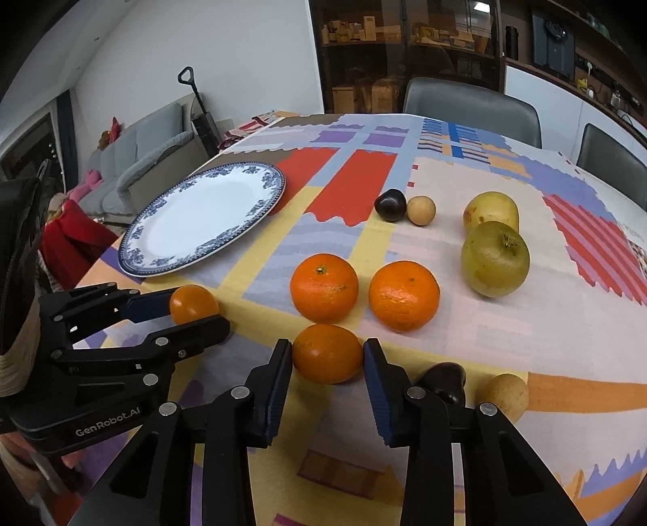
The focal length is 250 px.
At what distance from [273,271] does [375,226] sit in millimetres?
93

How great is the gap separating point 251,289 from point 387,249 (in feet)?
0.350

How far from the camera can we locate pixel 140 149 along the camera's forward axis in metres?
1.692

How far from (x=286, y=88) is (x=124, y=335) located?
170.1 cm

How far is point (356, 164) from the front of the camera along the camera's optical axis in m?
0.294

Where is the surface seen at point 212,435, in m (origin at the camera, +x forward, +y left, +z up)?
(0.055, 0.033, -0.044)

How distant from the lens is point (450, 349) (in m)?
0.129

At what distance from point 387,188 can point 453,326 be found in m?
0.167

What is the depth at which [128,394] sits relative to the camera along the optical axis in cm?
6.3

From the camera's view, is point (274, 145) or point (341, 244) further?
point (274, 145)

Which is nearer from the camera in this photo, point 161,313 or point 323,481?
point 323,481

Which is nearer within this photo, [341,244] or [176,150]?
[341,244]

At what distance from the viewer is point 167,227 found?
0.251m

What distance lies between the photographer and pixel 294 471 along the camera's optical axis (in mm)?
96

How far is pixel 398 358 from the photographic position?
0.131m

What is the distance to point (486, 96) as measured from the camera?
39.0 cm

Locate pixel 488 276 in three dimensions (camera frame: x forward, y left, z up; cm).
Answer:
(12.5, -9.5, 0.1)

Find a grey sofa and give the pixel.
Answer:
(134, 162)

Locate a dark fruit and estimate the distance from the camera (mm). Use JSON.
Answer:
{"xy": [442, 382], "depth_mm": 98}

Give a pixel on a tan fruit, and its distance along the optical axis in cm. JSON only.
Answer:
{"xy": [504, 395], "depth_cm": 8.7}
